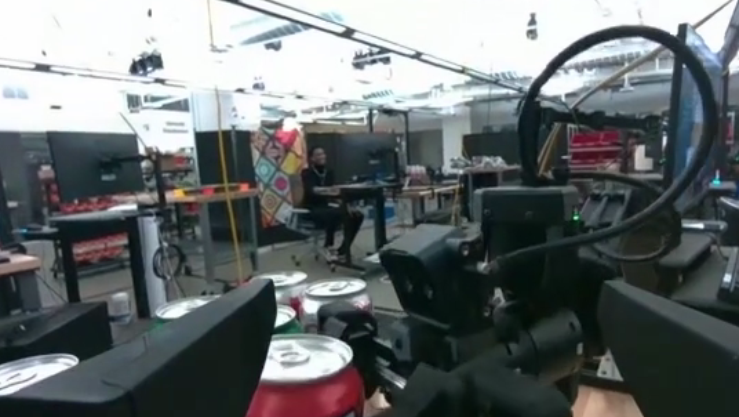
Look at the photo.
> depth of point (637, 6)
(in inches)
Somewhere near 186.9in.
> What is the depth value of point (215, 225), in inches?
Its depth is about 173.6in.
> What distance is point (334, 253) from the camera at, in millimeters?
About 4968mm from the camera.
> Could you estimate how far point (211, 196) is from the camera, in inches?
Depth: 162.8in.
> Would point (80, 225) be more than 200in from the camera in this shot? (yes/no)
No
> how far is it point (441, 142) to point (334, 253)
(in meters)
I'd say 2.147m.
